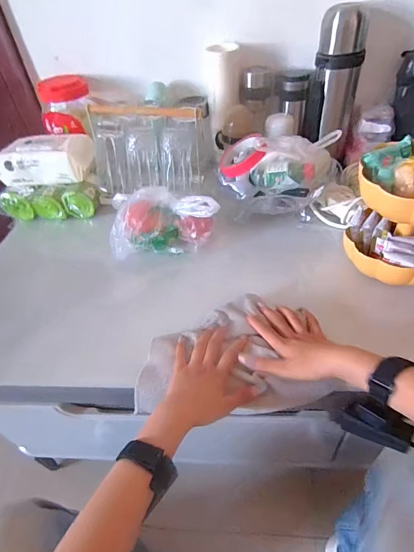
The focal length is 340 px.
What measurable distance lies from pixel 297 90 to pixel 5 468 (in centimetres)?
121.8

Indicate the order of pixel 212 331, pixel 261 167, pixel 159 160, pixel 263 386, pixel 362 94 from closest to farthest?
pixel 263 386 < pixel 212 331 < pixel 261 167 < pixel 159 160 < pixel 362 94

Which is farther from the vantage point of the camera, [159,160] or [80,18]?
[80,18]

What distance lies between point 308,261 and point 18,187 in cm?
67.3

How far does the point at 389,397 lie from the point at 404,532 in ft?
0.462

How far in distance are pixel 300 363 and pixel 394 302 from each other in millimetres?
257

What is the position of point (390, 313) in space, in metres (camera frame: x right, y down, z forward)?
(0.311, 0.066, 0.567)

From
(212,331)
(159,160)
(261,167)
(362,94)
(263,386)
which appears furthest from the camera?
(362,94)

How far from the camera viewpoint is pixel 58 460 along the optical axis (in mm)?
833

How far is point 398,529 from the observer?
0.327m

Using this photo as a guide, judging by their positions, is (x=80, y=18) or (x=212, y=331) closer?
(x=212, y=331)

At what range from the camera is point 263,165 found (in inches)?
24.43

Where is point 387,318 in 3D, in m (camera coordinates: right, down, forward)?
(0.308, 0.076, 0.570)

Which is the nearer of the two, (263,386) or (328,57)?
(263,386)

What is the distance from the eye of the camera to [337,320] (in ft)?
2.072

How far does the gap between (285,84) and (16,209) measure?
66.5 centimetres

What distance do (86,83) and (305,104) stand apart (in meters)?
0.519

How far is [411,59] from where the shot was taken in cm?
73.6

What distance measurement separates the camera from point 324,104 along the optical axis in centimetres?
78.7

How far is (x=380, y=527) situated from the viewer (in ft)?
1.124

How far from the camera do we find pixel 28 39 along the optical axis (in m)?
0.825

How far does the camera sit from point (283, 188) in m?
0.624

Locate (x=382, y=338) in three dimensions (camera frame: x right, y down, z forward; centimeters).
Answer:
(30.2, 10.9, 57.0)
